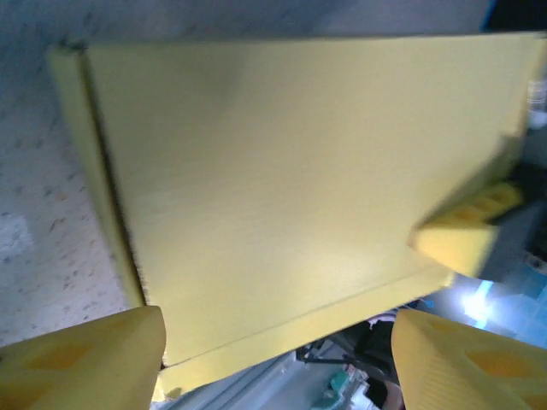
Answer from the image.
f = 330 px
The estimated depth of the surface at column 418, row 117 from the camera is 5.7in.
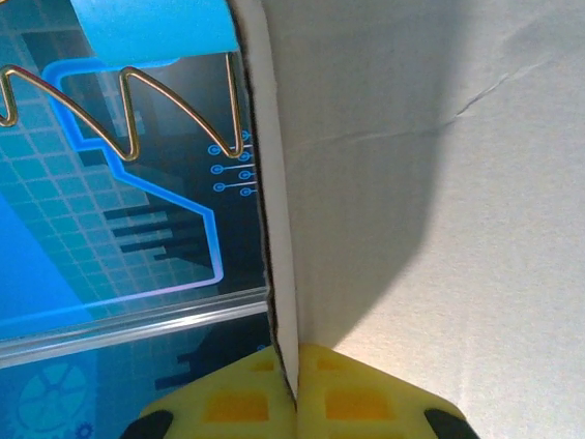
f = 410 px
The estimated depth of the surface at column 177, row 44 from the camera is 4.6in.
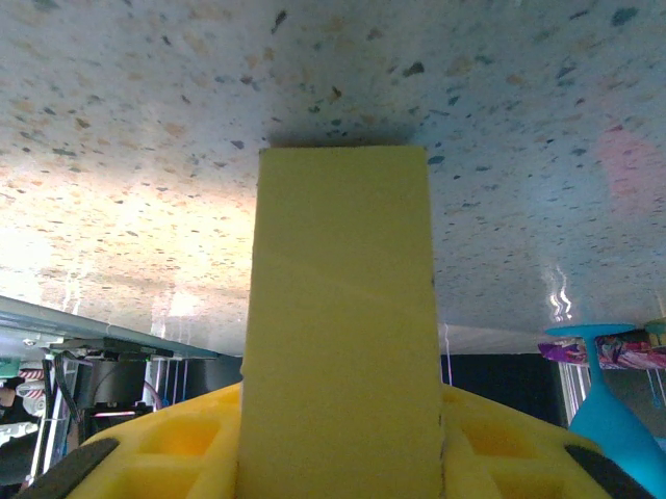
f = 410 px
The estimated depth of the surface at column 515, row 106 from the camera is 2.7in.
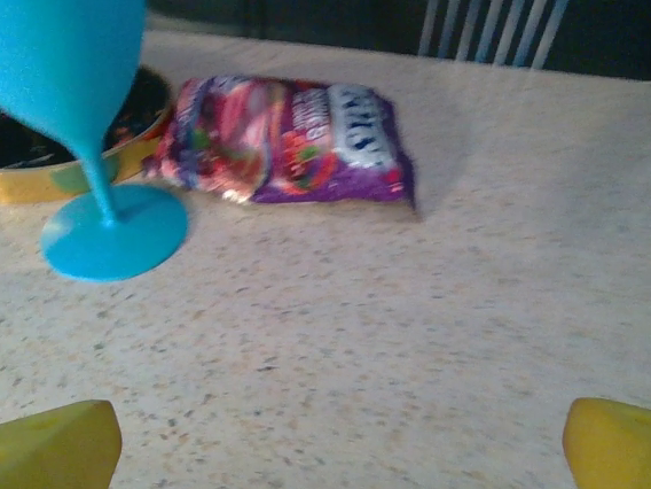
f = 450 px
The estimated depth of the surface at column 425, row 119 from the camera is 13.8in.
